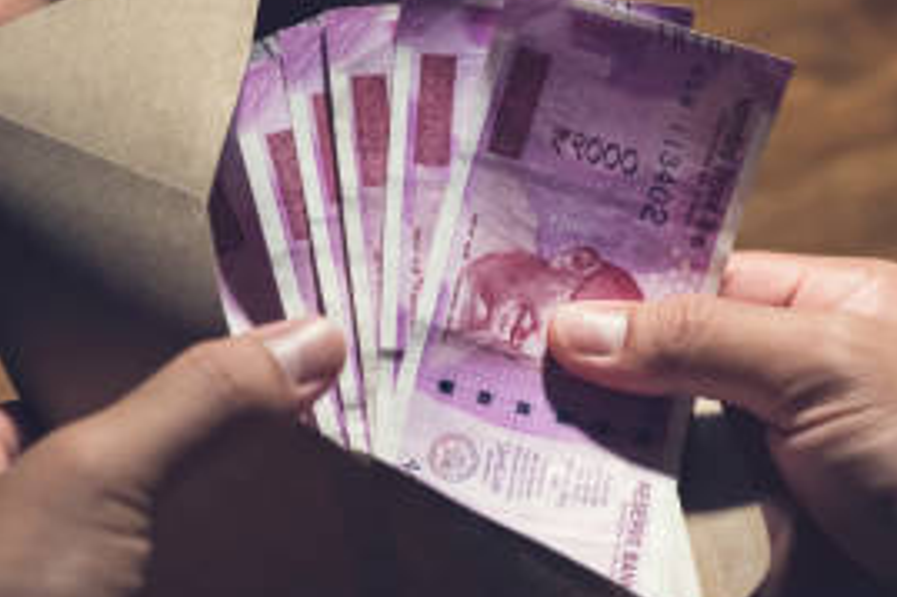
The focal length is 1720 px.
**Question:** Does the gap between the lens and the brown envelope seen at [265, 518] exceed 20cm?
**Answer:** yes

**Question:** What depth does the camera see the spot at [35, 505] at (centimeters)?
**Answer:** In camera coordinates, the spot at [35, 505] has a depth of 30.8cm.

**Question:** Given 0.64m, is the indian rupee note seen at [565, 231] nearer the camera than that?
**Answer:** yes

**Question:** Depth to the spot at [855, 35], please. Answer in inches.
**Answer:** The spot at [855, 35] has a depth from the camera of 24.3in.

